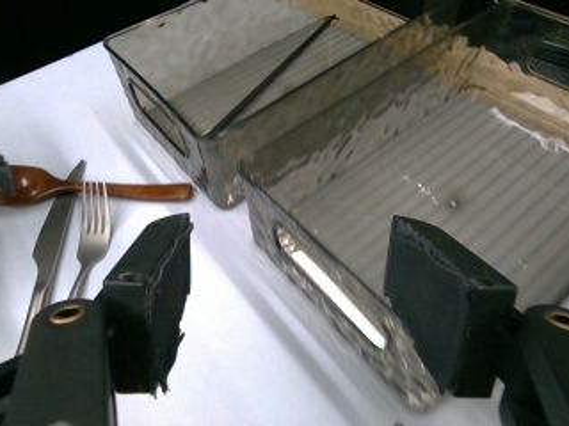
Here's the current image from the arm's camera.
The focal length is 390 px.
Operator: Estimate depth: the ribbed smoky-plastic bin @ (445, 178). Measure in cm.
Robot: About 30.2 centimeters.
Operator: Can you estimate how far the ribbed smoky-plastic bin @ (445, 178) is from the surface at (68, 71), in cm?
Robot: About 39.9 centimeters.
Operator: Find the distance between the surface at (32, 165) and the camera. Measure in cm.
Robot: About 30.9 centimeters.
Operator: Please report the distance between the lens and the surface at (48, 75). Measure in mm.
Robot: About 408 millimeters.
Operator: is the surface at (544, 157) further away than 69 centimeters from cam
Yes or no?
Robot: No.
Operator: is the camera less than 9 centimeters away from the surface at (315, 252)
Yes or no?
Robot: No.
